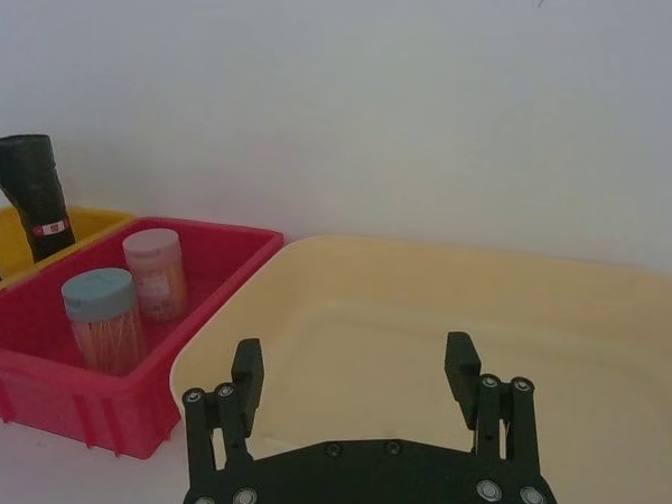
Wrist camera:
Q: Determine whether the surface at <389, 402> or the surface at <325, 255> is closer to the camera. Use a full sentence.
A: When the surface at <389, 402> and the surface at <325, 255> are compared by distance to the camera, the closer is the surface at <389, 402>.
Q: Between the surface at <492, 187> and the surface at <84, 175>, which is at greater depth? Use a full sentence.
A: Comparing the surface at <492, 187> with the surface at <84, 175>, the object at greater depth is the surface at <84, 175>.
Q: Checking: how far is the surface at <325, 255> from the surface at <492, 187>? Answer in cm. Use a full sentence.
A: As the crow flies, the surface at <325, 255> to the surface at <492, 187> is 16.4 centimeters.
Q: how far between the surface at <402, 341> and the surface at <84, 175>
Answer in cm. Use a full sentence.
A: Going straight from the surface at <402, 341> to the surface at <84, 175> covers 40.6 centimeters.
Q: Camera distance of the surface at <402, 341>? Answer in cm. Use a full sentence.
A: The surface at <402, 341> lies at roughly 40.0 centimeters from the camera.
Q: Which one is less deep in the scene, the surface at <578, 6> or the surface at <380, 270>? Use a full sentence.
A: Between the surface at <578, 6> and the surface at <380, 270>, the one that comes first in depth is the surface at <578, 6>.
